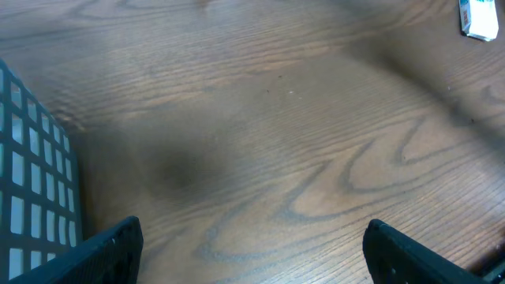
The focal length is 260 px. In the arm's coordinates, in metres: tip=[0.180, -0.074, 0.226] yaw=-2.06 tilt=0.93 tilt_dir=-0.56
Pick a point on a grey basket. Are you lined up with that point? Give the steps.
Grey basket: pixel (41, 229)
Going straight down, the gripper lands at: (235, 259)
Error right in the picture: about -0.157 m
Error up in the picture: about 0.015 m
Picture right, in the arm's axes = (cos(yaw), sin(yaw)) = (cos(-2.06), sin(-2.06)) = (-0.470, -0.883)
Picture up, in the arm's axes = (-sin(yaw), cos(yaw)) = (0.883, -0.470)
Move = error right * picture right + error up * picture up = -0.157 * (-0.470, -0.883) + 0.015 * (0.883, -0.470) = (0.087, 0.132) m
New position = tip + move = (0.180, -0.074) + (0.087, 0.132) = (0.267, 0.058) m
Distance to move = sqrt(0.087^2 + 0.132^2) = 0.158 m
Lined up (within 0.02 m)? 0.158 >= 0.02, so no
